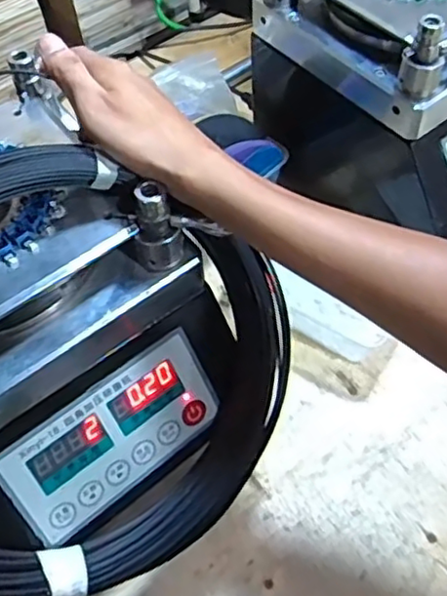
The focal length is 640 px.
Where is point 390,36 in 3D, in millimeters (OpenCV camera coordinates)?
(142, -221, 511)

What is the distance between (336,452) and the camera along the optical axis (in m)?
0.608

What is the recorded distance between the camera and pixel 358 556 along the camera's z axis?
0.564 meters

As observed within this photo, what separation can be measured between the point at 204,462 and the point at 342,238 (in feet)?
0.736

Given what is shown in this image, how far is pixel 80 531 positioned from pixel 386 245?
0.968 ft

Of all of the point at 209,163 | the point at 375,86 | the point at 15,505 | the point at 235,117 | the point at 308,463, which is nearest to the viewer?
the point at 209,163

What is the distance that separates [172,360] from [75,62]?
0.221 m

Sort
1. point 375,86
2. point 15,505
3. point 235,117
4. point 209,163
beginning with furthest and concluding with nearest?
point 235,117 > point 375,86 > point 15,505 > point 209,163

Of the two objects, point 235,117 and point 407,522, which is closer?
point 407,522

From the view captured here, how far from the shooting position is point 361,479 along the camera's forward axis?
0.596 metres

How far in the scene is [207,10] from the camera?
99.2 centimetres

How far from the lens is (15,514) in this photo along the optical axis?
0.448 m

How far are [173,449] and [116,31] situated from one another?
2.419 feet

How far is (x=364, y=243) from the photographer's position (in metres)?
0.346

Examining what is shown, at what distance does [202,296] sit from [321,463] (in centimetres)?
21.8

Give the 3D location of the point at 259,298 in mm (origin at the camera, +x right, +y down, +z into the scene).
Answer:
(27, -1, 492)

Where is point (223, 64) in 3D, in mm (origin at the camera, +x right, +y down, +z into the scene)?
(0, -356, 933)

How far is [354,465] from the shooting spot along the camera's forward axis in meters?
0.602

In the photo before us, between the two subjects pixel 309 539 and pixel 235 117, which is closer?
pixel 309 539

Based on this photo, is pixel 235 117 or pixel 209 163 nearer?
pixel 209 163

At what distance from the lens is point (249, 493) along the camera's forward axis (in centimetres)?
59.7

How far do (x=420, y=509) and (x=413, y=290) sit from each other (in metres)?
0.315

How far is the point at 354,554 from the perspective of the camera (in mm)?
565
